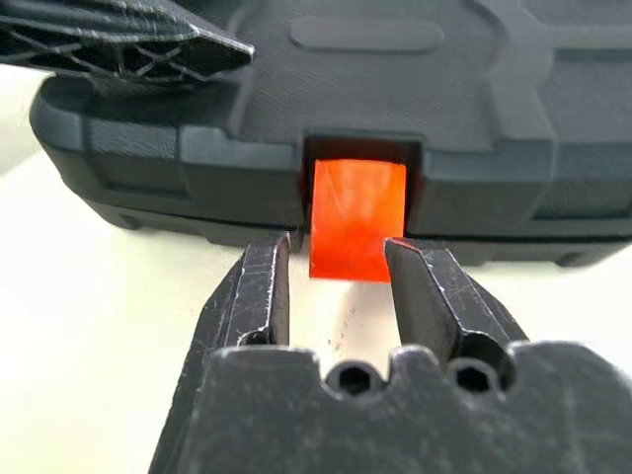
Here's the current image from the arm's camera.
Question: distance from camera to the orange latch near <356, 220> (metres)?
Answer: about 0.116 m

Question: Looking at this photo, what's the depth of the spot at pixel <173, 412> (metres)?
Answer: about 0.061 m

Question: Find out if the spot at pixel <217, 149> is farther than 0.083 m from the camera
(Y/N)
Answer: Y

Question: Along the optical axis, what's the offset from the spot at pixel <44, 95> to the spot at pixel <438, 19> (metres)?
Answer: about 0.021 m

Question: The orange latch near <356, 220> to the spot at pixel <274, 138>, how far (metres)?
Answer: about 0.035 m

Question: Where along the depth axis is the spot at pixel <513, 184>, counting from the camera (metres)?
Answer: about 0.115 m

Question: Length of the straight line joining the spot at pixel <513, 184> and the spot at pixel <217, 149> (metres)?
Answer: about 0.089 m

